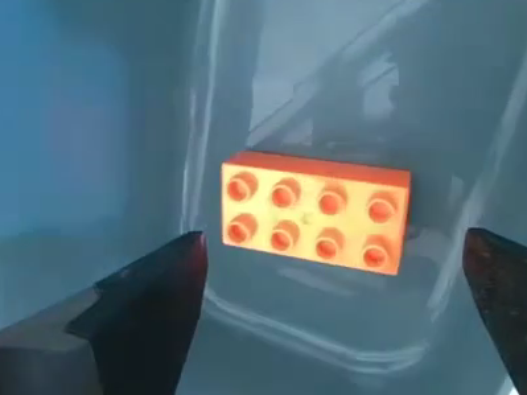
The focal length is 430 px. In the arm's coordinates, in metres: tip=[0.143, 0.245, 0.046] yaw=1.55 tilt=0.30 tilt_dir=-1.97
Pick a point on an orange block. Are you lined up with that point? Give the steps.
Orange block: at (316, 212)
Going straight down, the gripper lands at: (351, 225)
Offset right in the picture ≈ -0.011 m
Offset up in the picture ≈ 0.003 m
Picture right, in the arm's axes = (cos(yaw), sin(yaw)) = (cos(1.55), sin(1.55)) = (0.021, 1.000)
Picture up, in the arm's axes = (-sin(yaw), cos(yaw)) = (-1.000, 0.021)
Move = offset right × picture right + offset up × picture up = -0.011 × (0.021, 1.000) + 0.003 × (-1.000, 0.021) = (-0.003, -0.011) m
Target = tip + move = (0.143, 0.245) + (-0.003, -0.011) = (0.140, 0.234) m
Distance to move = √((-0.003)² + (-0.011)²) = 0.011 m
Lined up (within 0.02 m)? 0.011 < 0.02, so yes
